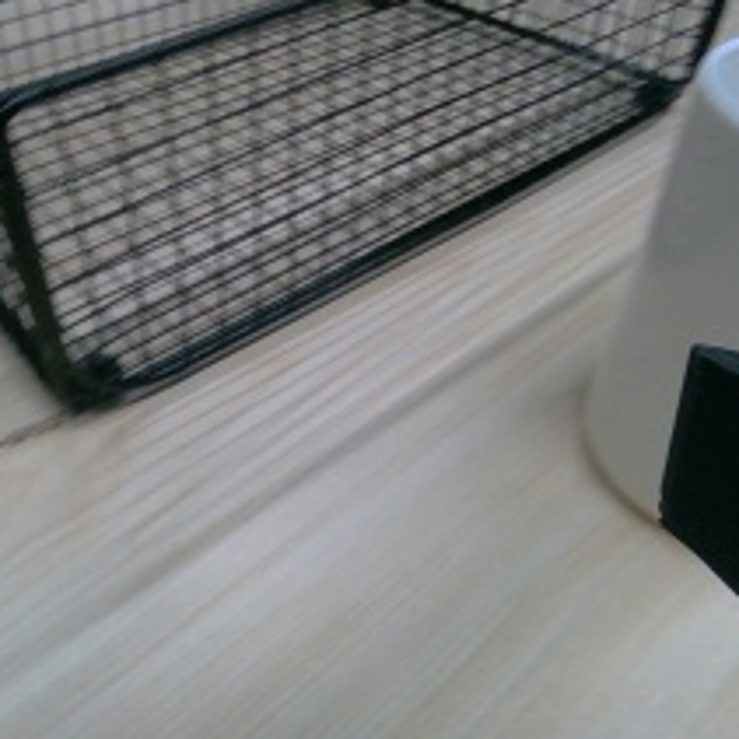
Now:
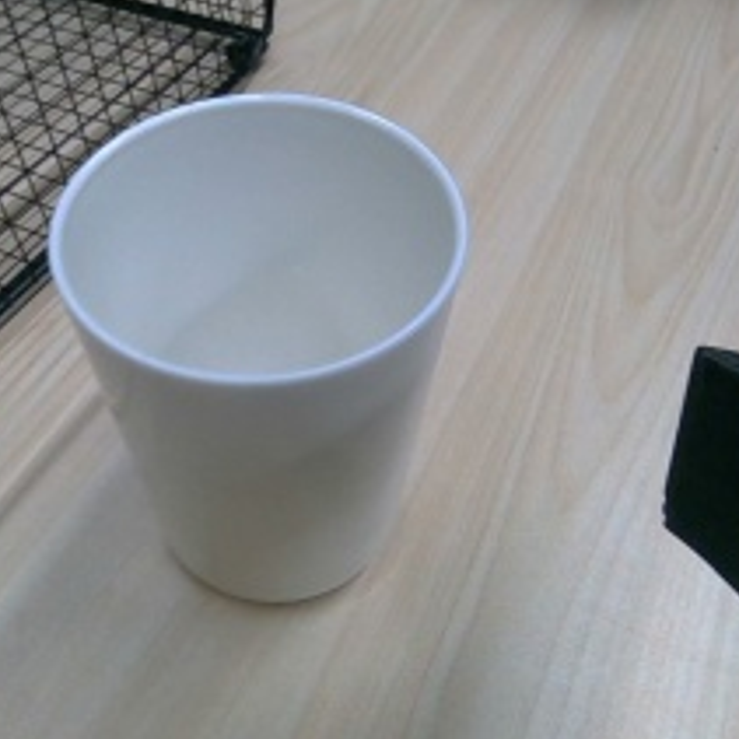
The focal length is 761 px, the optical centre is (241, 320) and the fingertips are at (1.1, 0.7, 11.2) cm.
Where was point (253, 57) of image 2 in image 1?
[664, 102]
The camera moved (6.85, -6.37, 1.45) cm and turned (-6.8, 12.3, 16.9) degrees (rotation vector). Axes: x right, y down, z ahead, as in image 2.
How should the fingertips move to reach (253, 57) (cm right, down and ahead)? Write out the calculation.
In image 1: (664, 102)
Lens distortion: small
Without the rotation = (664, 102) rotated by (6.8, -12.3, -16.9) degrees = (398, -65)
Shift in x = 398 - 253 = 145 px
Pixels from centre = 398 - 241 = 157 px
Depth = (focal length * move right - pixels from centre * move ahead) / shift = (761 * 6.85 - 157 * 1.45) / 145 = (5212.85 - 227.65) / 145 = 4985.2 / 145 = 34.4 cm
Right of the camera = (x - centre x) * depth / focal length = (253 - 241) * 34.4 / 761 = 0.5 cm
Down from the camera = (y - centre y) * depth / focal length = (57 - 320) * 34.4 / 761 = -11.9 cm
From the fingertips = (right, down, depth) - fingertips = (0.5, -11.9, 34.4) - (1.1, 0.7, 11.2) = (-0.6, -12.6, 23.2) cm
Between the fingers? no
